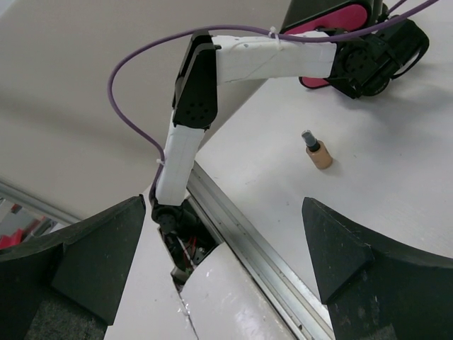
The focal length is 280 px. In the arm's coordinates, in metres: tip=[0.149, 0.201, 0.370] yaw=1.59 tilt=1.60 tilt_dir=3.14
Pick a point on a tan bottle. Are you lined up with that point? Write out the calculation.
Tan bottle: at (316, 150)
Spot straight below the gripper: (379, 332)
Offset right in the picture ≈ -0.004 m
Offset up in the picture ≈ 0.297 m
Picture right, in the arm's axes = (cos(yaw), sin(yaw)) = (cos(1.59), sin(1.59)) = (-0.019, 1.000)
Picture up, in the arm's axes = (-sin(yaw), cos(yaw)) = (-1.000, -0.019)
Move = offset right · picture right + offset up · picture up = -0.004 · (-0.019, 1.000) + 0.297 · (-1.000, -0.019) = (-0.297, -0.010) m
New position = tip + move = (0.149, 0.201) + (-0.297, -0.010) = (-0.148, 0.191) m
Length of the move = √((-0.297)² + (-0.010)²) = 0.297 m
Lined up (within 0.02 m)? 0.297 ≥ 0.02, so no
